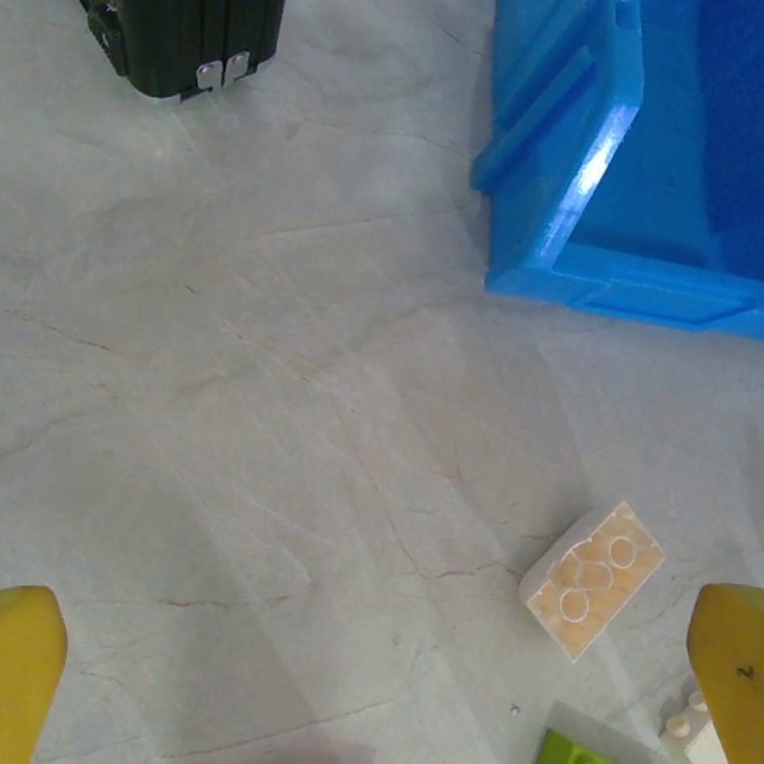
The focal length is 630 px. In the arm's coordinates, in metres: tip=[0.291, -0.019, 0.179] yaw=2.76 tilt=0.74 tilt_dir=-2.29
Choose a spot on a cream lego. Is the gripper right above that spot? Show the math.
Cream lego: pixel (594, 578)
Going straight down, the gripper lands at: (252, 567)
Gap right in the picture ≈ 0.139 m
Gap up in the picture ≈ -0.007 m
Picture right, in the arm's axes = (cos(yaw), sin(yaw)) = (cos(2.76), sin(2.76)) = (-0.928, 0.372)
Picture up, in the arm's axes = (-sin(yaw), cos(yaw)) = (-0.372, -0.928)
Move = gap right × picture right + gap up × picture up = 0.139 × (-0.928, 0.372) + (-0.007) × (-0.372, -0.928) = (-0.126, 0.058) m
Goal = tip + move = (0.291, -0.019) + (-0.126, 0.058) = (0.165, 0.039) m
Distance to move = √((-0.126)² + 0.058²) = 0.139 m
Lined up (within 0.02 m)? 0.139 ≥ 0.02, so no
